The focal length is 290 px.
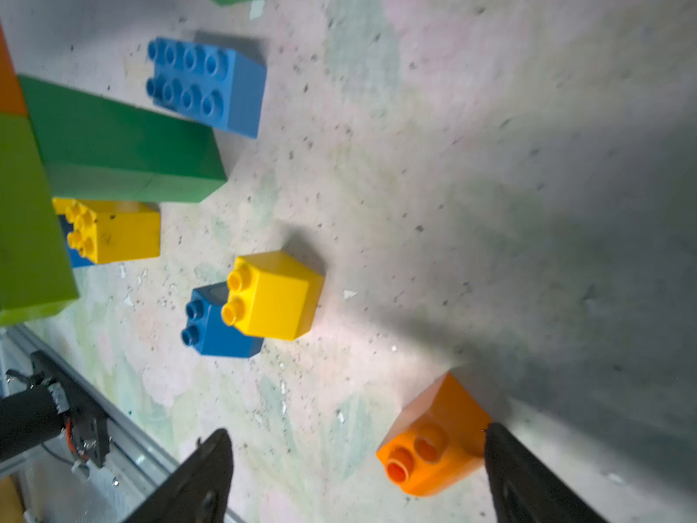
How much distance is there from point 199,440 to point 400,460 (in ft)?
0.66

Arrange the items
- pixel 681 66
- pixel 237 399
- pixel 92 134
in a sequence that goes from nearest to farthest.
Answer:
pixel 681 66 → pixel 92 134 → pixel 237 399

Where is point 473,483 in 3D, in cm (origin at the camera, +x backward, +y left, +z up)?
(-11.9, -5.2, -8.6)

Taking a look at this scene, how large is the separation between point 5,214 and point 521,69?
0.563 ft

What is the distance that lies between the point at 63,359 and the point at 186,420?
0.899 feet

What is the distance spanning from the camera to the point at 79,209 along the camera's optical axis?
19.3 centimetres

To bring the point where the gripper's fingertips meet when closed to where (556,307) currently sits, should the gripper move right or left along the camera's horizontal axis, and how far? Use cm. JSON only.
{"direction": "right", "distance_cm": 6.8}

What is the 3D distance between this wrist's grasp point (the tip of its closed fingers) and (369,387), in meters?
0.05

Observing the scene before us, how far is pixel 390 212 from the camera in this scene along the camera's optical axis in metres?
0.12

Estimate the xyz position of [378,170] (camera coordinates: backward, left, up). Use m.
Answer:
(-0.126, -0.013, 0.036)

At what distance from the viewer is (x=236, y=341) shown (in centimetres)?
16.4

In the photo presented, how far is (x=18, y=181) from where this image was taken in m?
0.10

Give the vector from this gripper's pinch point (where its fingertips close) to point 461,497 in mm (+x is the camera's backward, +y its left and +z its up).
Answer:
(-29, -47, -40)

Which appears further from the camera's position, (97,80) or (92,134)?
(97,80)

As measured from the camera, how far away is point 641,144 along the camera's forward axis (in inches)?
3.31

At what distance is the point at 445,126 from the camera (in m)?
0.11

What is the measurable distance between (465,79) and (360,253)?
7.3 centimetres

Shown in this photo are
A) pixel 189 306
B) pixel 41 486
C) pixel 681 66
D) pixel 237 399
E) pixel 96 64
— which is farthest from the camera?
pixel 41 486

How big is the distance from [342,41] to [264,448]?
0.708 feet

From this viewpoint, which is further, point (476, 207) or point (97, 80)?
point (97, 80)

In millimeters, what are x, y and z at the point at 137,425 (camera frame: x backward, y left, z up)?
(-286, 208, -150)

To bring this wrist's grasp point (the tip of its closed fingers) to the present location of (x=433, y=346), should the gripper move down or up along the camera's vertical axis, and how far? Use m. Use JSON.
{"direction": "up", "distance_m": 0.021}

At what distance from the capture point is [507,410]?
0.11 metres

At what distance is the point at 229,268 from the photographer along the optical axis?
0.18 meters

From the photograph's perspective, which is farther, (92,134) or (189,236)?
(189,236)

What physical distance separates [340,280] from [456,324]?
5.5cm

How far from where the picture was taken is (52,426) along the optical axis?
33.9 cm
